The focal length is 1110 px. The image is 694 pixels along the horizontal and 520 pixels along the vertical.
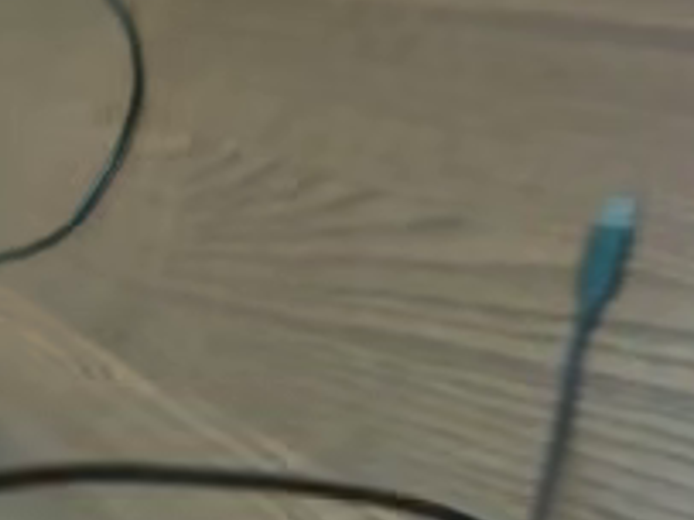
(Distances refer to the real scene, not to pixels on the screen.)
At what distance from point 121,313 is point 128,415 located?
62 mm

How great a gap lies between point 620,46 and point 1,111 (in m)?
0.423

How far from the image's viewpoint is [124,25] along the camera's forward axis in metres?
0.687

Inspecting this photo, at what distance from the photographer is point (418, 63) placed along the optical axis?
0.535 metres

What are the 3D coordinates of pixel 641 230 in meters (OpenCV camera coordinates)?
(0.101, -0.009, 0.440)

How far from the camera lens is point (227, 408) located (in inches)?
20.30

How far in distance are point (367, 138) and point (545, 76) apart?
0.084m

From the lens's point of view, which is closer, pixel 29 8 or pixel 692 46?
pixel 692 46

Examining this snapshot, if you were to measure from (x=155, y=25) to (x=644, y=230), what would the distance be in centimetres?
34.1

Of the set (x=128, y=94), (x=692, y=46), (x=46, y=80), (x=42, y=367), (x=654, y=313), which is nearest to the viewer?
(x=654, y=313)

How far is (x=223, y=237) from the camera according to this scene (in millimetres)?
562

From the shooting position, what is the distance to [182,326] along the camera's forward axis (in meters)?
0.553

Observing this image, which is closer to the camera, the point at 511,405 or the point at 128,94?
the point at 511,405

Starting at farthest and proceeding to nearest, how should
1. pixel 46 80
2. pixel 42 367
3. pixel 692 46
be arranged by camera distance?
pixel 46 80 → pixel 42 367 → pixel 692 46

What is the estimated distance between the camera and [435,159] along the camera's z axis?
506mm

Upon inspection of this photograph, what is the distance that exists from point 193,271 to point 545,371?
0.198 metres

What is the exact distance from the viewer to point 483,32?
520 millimetres

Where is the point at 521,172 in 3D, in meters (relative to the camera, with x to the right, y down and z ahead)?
(0.065, -0.034, 0.480)

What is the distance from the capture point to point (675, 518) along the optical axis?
15.38 inches

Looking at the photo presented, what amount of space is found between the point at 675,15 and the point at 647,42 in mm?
13

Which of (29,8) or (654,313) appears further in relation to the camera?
(29,8)

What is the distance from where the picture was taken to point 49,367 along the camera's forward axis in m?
0.601

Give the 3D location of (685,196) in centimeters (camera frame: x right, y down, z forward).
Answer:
(11.4, -2.1, 43.7)
